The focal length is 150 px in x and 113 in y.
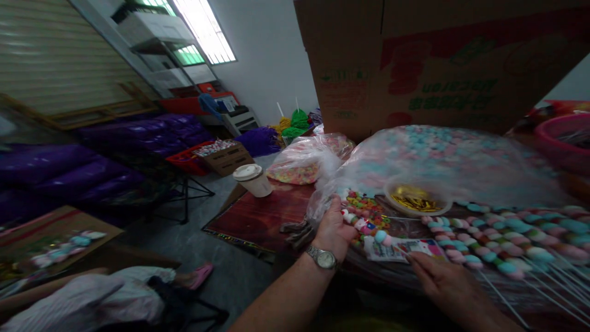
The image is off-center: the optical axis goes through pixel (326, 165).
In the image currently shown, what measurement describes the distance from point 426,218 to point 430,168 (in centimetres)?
20.0

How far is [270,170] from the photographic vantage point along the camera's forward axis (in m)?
0.629

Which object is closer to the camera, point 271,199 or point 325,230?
point 325,230

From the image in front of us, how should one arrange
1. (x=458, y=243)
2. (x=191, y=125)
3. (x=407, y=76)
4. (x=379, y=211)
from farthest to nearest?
(x=191, y=125) → (x=407, y=76) → (x=379, y=211) → (x=458, y=243)

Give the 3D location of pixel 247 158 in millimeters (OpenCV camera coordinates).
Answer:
(-938, -118, 1762)

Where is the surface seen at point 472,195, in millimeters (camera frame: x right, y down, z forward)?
(400, 108, 404)

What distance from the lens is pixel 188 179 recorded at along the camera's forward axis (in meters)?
1.268

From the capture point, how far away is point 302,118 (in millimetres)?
1951

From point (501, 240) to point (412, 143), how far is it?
14.83 inches

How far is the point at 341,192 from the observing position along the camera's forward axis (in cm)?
44.3

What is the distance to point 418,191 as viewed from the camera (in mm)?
433

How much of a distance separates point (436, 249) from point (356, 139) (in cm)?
61.0

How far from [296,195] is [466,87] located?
70.6 cm

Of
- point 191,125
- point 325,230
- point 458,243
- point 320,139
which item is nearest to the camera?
point 325,230

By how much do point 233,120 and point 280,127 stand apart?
72.0 cm

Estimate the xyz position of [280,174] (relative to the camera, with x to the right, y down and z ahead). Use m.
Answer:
(-0.184, 0.047, 0.603)

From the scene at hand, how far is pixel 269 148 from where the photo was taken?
6.631 feet

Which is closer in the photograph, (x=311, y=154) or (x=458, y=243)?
(x=458, y=243)

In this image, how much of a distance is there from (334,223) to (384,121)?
0.582m

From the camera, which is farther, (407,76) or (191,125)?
(191,125)

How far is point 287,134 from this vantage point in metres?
1.901

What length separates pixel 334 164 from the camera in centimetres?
51.0

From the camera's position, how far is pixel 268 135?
202.5 cm
